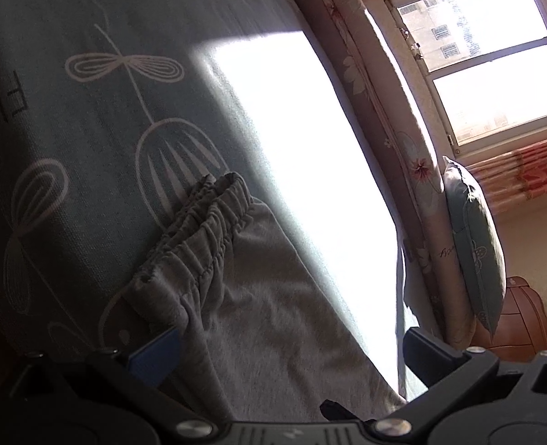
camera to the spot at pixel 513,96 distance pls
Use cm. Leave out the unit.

213.5

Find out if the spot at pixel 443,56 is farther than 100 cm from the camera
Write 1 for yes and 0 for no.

1

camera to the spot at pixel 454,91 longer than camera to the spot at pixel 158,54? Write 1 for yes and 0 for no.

1

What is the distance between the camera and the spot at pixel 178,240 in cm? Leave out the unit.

17.9

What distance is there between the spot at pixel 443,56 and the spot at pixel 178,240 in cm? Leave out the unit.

278.8

